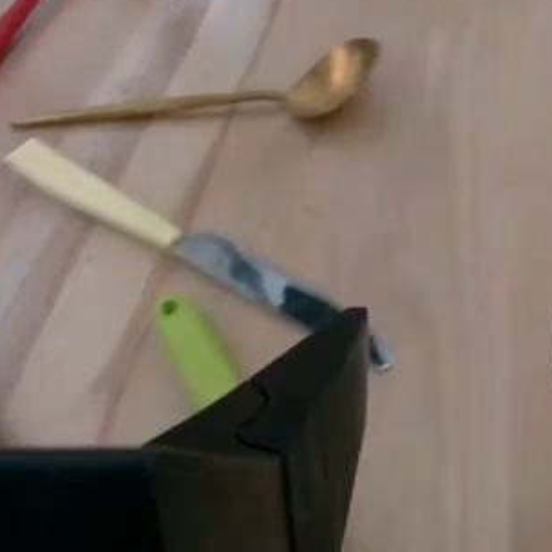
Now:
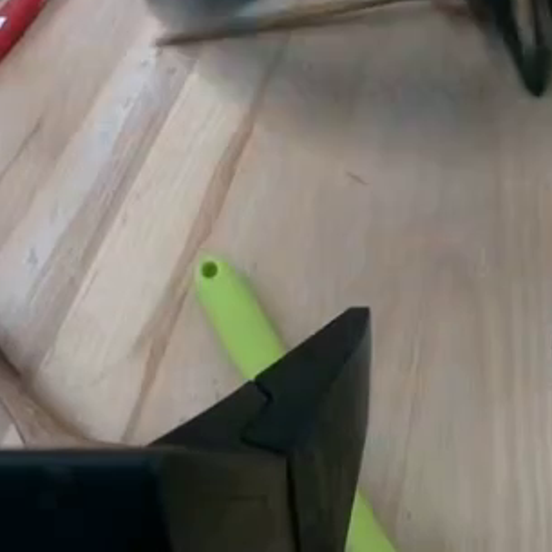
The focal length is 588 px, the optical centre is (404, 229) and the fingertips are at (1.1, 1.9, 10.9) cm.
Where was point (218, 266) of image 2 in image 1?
[177, 304]
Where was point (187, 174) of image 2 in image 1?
[149, 213]
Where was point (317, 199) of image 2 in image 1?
[276, 234]
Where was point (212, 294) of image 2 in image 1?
[172, 331]
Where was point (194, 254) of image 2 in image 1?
[154, 294]
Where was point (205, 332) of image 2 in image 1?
[166, 367]
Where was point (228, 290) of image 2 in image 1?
[188, 327]
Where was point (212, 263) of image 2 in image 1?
[172, 301]
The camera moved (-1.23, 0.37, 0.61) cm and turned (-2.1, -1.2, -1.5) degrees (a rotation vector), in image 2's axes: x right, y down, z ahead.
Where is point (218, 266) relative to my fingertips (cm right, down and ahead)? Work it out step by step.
Match in image 1: (177, 304)
Lens distortion: small
Without the rotation = (177, 304) rotated by (2.1, 1.2, 1.5) degrees = (190, 276)
Parallax in x = 190 − 218 = -28 px
Pixels from centre = 190 − 404 = -214 px
Depth = (focal length × move right − pixels from centre × move ahead) ÷ parallax = (588 × (-1.23) − (-214) × 0.61) ÷ (-28) = (-723.24 − (-130.54)) ÷ (-28) = -592.7 ÷ (-28) = 21.2 cm
Right of the camera = (x − centre x) × depth ÷ focal length = (218 − 404) × 21.2 ÷ 588 = -6.7 cm
Down from the camera = (y − centre y) × depth ÷ focal length = (266 − 229) × 21.2 ÷ 588 = 1.3 cm
From the fingertips = (right, down, depth) − fingertips = (-6.7, 1.3, 21.2) − (1.1, 1.9, 10.9) = (-7.8, -0.6, 10.3) cm
Between the fingers? no
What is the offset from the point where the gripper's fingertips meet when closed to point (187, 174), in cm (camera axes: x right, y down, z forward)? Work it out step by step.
Match in image 1: (149, 213)
Lens distortion: small
Without the rotation = (149, 213) rotated by (2.1, 1.2, 1.5) degrees = (164, 185)
Parallax in x = 164 − 187 = -23 px
Pixels from centre = 164 − 404 = -240 px
Depth = (focal length × move right − pixels from centre × move ahead) ÷ parallax = (588 × (-1.23) − (-240) × 0.61) ÷ (-23) = (-723.24 − (-146.4)) ÷ (-23) = -576.84 ÷ (-23) = 25.1 cm
Right of the camera = (x − centre x) × depth ÷ focal length = (187 − 404) × 25.1 ÷ 588 = -9.3 cm
Down from the camera = (y − centre y) × depth ÷ focal length = (174 − 229) × 25.1 ÷ 588 = -2.3 cm
From the fingertips = (right, down, depth) − fingertips = (-9.3, -2.3, 25.1) − (1.1, 1.9, 10.9) = (-10.4, -4.2, 14.2) cm
Between the fingers? no
